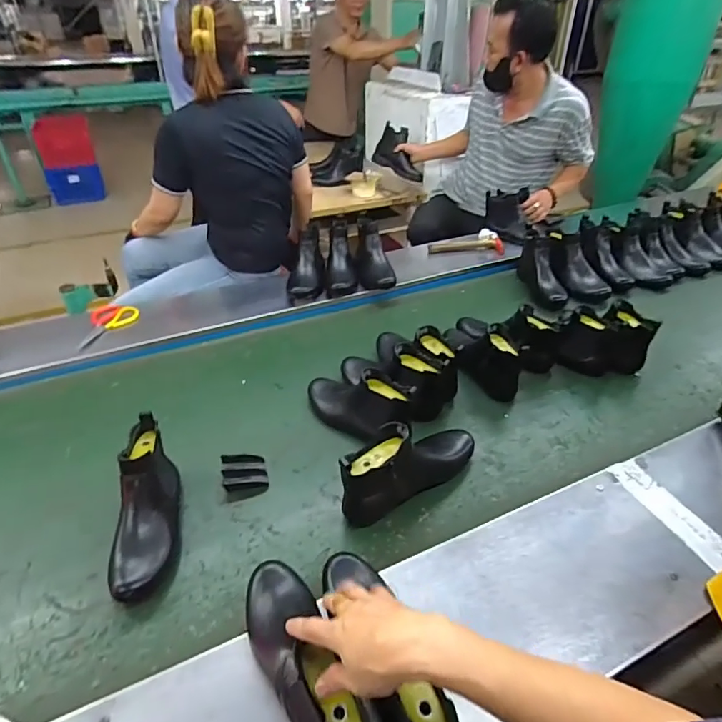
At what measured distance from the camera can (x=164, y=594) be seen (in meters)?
0.678

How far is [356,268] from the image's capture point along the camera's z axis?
1386 mm

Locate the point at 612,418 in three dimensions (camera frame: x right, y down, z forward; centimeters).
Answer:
(50.3, 11.5, 95.3)

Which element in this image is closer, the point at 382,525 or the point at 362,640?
the point at 362,640

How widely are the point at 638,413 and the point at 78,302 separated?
5.207 feet

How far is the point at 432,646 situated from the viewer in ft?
1.198

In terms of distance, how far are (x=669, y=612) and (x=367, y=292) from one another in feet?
3.232

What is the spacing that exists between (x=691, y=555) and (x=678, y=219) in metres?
1.278

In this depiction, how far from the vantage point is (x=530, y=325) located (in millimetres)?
1049

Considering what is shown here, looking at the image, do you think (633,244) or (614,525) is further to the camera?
(633,244)

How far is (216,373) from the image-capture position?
1097 mm

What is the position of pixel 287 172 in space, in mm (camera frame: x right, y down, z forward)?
(-213, -548, 1382)

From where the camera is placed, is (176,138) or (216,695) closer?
(216,695)

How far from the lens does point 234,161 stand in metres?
1.285

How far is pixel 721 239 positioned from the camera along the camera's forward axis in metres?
1.490

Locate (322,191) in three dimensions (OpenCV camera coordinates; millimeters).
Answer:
(-181, -786, 2211)

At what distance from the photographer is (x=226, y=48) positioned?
1.182 meters

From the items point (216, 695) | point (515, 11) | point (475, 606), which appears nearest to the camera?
point (216, 695)

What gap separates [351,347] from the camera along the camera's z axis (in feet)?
3.665

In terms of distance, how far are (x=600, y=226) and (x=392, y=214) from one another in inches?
45.26

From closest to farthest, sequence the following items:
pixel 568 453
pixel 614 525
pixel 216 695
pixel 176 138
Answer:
pixel 216 695 < pixel 614 525 < pixel 568 453 < pixel 176 138

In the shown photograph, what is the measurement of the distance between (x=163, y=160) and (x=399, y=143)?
43.93 inches

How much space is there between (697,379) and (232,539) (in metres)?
1.017
